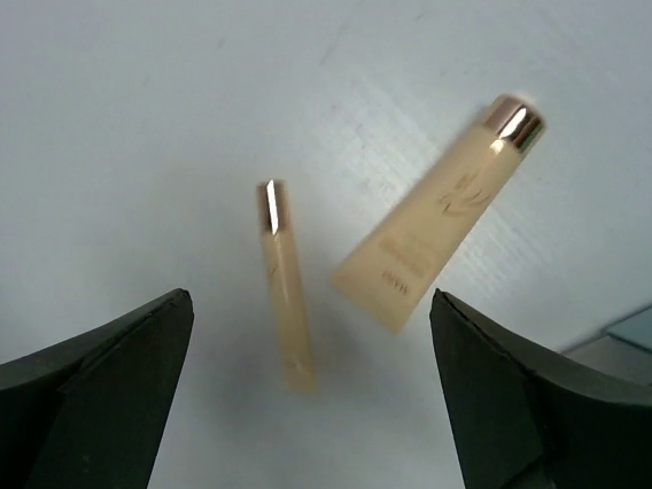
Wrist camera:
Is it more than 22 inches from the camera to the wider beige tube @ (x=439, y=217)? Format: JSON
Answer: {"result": false}
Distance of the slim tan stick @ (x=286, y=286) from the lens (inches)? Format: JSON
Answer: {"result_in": 10.3}
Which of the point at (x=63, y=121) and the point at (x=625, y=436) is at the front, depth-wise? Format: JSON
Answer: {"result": "point at (x=625, y=436)"}
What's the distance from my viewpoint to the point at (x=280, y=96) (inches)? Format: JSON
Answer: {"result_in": 10.7}
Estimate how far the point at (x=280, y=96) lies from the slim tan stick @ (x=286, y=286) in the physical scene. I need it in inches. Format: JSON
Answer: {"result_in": 4.5}
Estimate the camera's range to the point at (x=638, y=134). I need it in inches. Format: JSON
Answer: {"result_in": 10.2}
